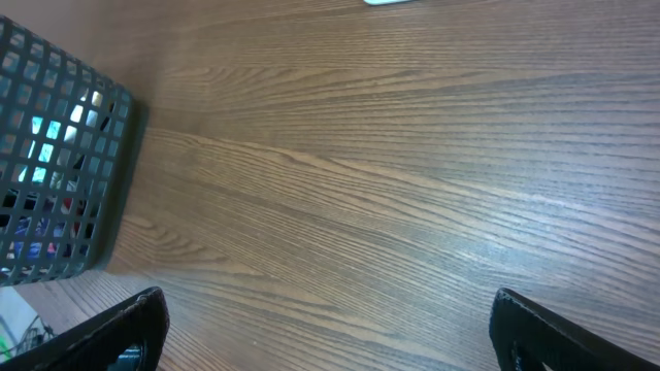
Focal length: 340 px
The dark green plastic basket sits 522 mm from the camera.
